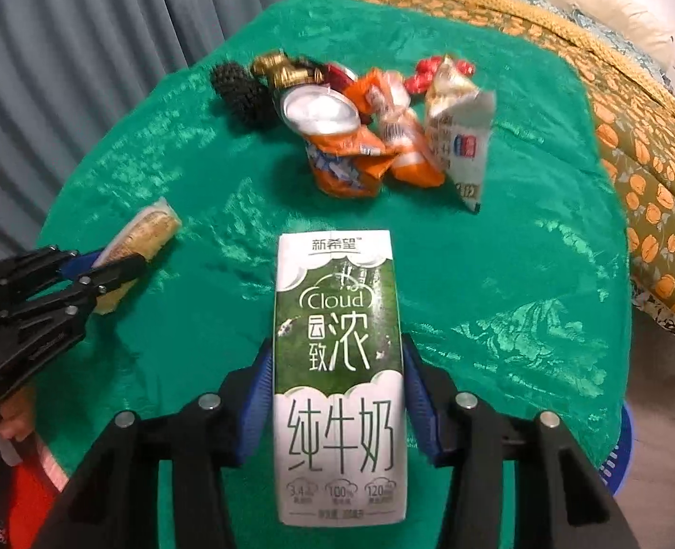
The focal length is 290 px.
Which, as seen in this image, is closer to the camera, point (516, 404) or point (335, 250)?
point (335, 250)

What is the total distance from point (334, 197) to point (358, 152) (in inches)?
1.96

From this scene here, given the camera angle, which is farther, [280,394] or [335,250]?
[335,250]

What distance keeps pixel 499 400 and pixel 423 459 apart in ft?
0.17

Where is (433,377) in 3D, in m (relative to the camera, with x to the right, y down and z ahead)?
(0.031, 0.033, 0.088)

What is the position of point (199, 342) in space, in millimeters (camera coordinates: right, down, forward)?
(-85, 42, 165)

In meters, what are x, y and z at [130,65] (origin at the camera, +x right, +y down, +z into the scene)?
(-0.853, -0.867, 0.749)

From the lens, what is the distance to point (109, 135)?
31.5 centimetres

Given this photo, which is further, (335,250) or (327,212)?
(327,212)

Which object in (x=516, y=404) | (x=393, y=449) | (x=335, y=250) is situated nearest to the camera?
(x=393, y=449)

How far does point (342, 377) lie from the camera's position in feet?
0.31

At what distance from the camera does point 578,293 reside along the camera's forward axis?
16.0 centimetres

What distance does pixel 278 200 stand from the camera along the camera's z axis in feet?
0.69

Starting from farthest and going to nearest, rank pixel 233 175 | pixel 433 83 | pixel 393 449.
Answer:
pixel 233 175 > pixel 433 83 > pixel 393 449

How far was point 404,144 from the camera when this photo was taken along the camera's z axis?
18.9 centimetres

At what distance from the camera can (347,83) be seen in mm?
204

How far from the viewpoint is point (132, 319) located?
17.4 centimetres

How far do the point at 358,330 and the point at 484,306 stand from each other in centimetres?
10.3

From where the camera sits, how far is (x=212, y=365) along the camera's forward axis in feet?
0.52

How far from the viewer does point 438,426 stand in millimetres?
68

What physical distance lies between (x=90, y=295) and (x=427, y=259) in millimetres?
208

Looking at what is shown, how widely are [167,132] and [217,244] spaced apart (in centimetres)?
21.0

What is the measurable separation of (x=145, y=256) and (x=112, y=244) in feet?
0.09
